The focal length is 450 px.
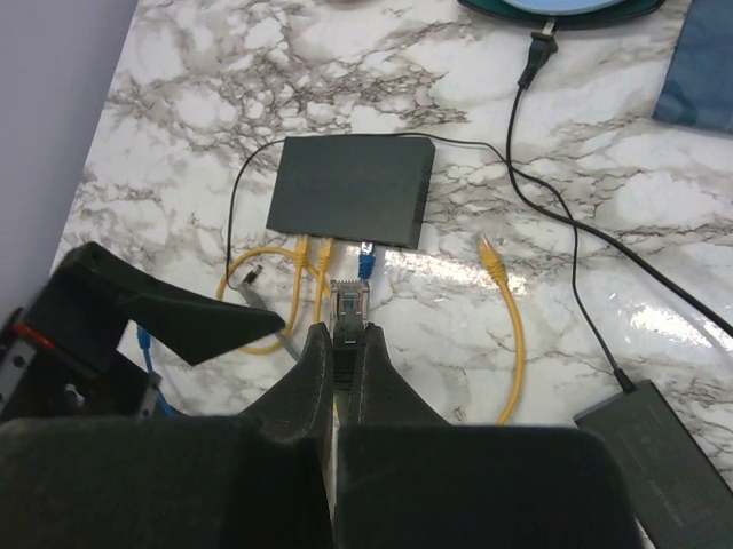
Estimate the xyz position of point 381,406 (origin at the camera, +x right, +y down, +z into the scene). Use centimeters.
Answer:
(0.2, 2.3, 8.1)

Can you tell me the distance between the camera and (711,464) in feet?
0.90

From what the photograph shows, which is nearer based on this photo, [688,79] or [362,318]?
[362,318]

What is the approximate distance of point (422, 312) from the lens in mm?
404

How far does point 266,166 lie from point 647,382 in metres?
0.41

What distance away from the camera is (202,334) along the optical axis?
0.887 feet

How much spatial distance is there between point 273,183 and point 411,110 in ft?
0.56

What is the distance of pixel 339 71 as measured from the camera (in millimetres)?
480

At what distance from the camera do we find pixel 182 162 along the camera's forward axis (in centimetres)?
56.3

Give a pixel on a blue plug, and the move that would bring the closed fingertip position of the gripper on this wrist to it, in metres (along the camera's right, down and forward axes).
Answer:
(368, 261), offset (0.005, -0.034, 0.266)

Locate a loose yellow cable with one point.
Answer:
[494, 264]

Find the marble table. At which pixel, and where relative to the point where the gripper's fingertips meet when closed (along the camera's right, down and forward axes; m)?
(206,93), offset (-0.199, -0.252, 0.414)

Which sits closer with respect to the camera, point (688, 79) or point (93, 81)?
point (688, 79)

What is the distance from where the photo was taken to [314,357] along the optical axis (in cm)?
11.1

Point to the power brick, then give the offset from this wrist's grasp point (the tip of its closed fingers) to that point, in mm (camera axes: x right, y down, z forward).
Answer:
[657,440], offset (192, 86, 138)

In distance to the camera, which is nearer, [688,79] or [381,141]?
[688,79]

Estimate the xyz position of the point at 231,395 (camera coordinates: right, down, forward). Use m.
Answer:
(-0.148, 0.127, 0.481)

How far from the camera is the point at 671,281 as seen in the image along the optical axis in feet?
1.00

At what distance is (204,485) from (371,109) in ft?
1.52

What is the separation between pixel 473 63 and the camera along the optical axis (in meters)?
0.42

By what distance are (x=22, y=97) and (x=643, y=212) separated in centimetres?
74.4

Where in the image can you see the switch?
(353, 189)
